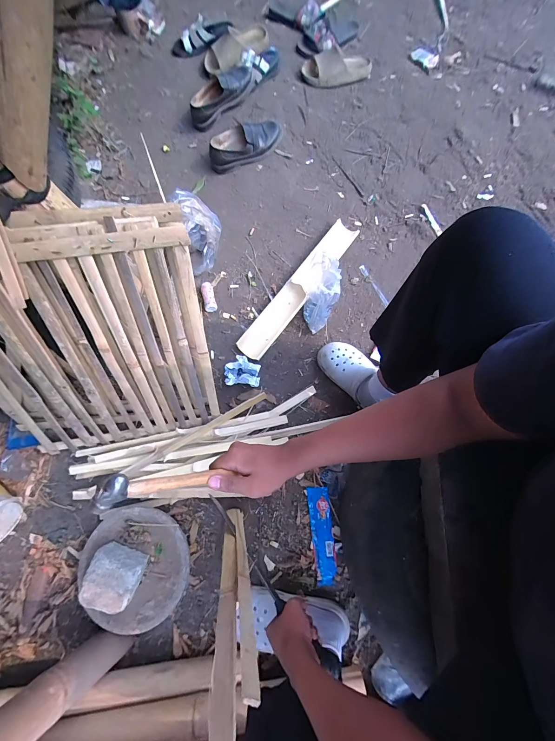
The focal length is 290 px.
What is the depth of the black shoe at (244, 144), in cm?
101.9
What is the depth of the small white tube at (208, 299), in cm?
89.7
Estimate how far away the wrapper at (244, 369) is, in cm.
81.7
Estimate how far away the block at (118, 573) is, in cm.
65.2
